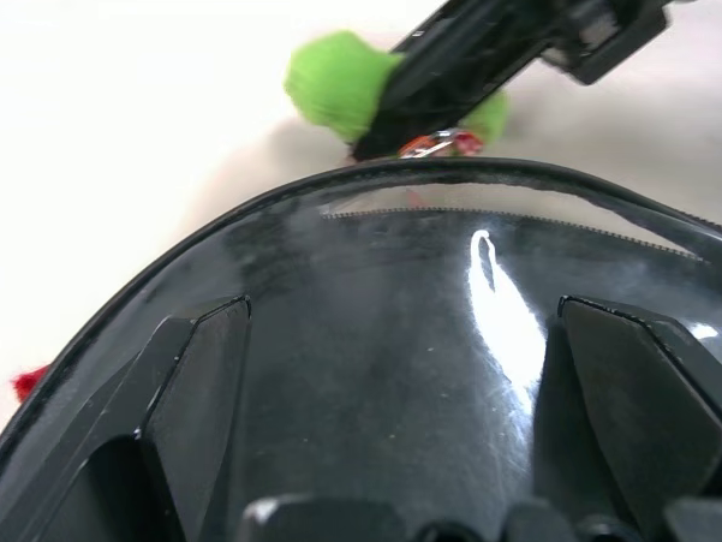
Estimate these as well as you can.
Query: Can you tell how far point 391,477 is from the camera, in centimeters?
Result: 9 cm.
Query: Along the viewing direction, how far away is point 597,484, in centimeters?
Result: 8 cm.
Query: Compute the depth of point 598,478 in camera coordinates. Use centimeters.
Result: 9 cm.
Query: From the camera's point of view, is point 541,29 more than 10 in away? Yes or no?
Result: No.
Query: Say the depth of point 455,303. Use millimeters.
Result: 109 mm.
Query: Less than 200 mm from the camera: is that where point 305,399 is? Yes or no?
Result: Yes.
